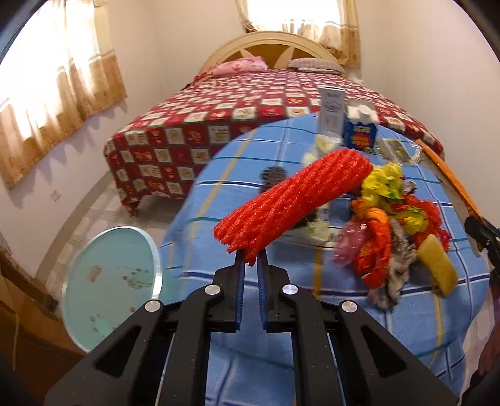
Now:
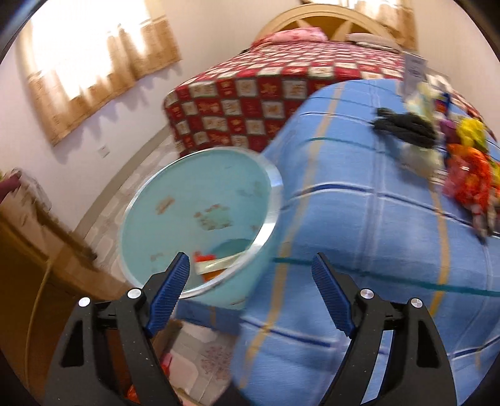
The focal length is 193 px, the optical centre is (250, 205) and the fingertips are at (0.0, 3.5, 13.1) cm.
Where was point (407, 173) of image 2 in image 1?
[287, 247]
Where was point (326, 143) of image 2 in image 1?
[204, 224]
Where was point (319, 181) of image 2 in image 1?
[190, 268]
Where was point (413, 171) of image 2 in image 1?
[297, 243]
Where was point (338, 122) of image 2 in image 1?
[224, 193]
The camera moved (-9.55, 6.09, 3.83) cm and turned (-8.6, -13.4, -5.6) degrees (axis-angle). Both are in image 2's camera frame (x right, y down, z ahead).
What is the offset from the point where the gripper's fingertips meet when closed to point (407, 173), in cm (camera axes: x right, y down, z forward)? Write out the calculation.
In image 1: (287, 247)
Lens distortion: too large to triangulate
Estimated depth: about 16.4 cm
Right of the camera: about 17.9 cm
Down from the camera: about -3.6 cm
From the fingertips = (right, down, depth) - fingertips = (17.9, -3.6, 16.4) - (0.0, 3.5, 13.1) = (17.9, -7.1, 3.3) cm
Between the fingers? no
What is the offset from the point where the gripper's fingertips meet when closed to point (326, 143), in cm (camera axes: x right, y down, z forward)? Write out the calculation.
In image 1: (204, 224)
Lens distortion: too large to triangulate
Estimated depth: about 21.7 cm
Right of the camera: about 9.4 cm
Down from the camera: about -7.7 cm
From the fingertips = (right, down, depth) - fingertips = (9.4, -7.7, 21.7) - (0.0, 3.5, 13.1) = (9.4, -11.2, 8.6) cm
Between the fingers? no
